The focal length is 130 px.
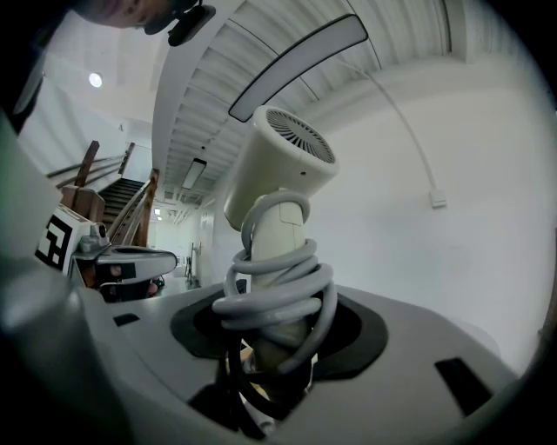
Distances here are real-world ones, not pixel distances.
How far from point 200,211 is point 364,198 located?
12.627 ft

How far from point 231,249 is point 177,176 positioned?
2.157 meters

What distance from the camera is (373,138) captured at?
0.692 meters

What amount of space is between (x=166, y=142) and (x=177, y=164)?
2.263ft

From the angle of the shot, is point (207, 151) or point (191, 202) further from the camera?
point (191, 202)

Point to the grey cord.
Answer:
(278, 292)

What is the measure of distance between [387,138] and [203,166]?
6.915ft

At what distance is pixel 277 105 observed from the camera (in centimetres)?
117.6

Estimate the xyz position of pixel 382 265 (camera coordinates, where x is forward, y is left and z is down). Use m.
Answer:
(0.593, -0.557, 0.261)

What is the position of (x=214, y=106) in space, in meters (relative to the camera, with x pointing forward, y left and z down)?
(1.096, 0.723, -1.225)

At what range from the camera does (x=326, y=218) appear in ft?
2.888

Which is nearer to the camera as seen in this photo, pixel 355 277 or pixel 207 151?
pixel 355 277

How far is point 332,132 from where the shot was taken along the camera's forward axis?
0.926m

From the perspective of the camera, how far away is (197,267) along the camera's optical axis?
304.8 cm

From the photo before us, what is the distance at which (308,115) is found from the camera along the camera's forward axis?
3.708ft

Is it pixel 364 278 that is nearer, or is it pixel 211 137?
pixel 364 278

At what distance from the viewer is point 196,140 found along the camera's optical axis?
154.4 centimetres

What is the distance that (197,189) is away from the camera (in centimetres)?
269.2
